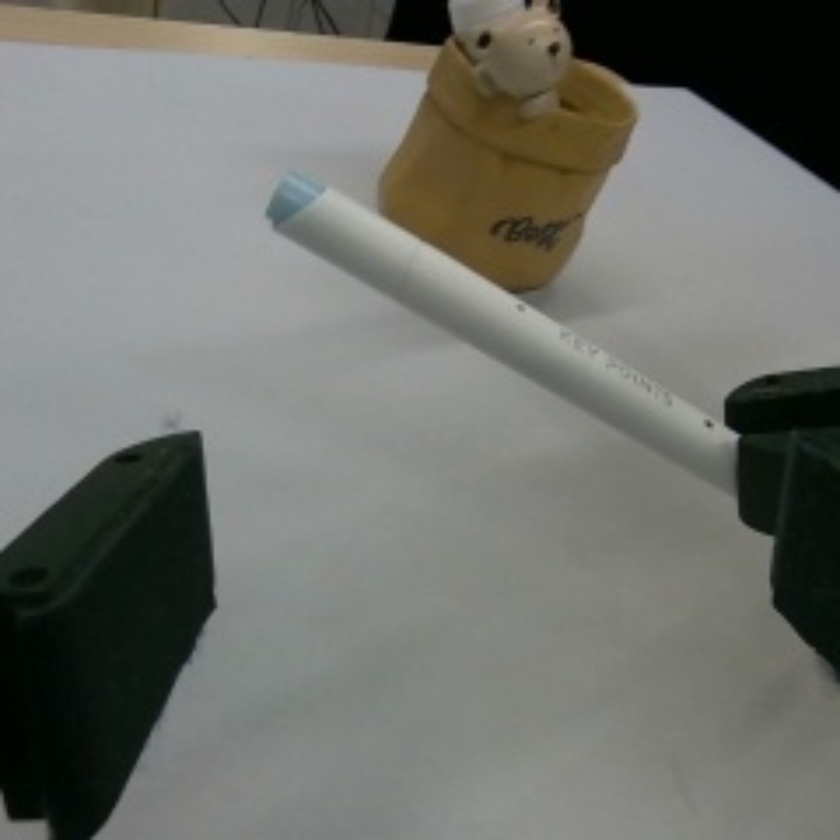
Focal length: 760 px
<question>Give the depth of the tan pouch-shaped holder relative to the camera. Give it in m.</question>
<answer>0.266 m</answer>
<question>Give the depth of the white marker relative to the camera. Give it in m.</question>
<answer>0.141 m</answer>
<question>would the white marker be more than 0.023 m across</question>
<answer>no</answer>
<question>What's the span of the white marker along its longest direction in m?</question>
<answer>0.106 m</answer>
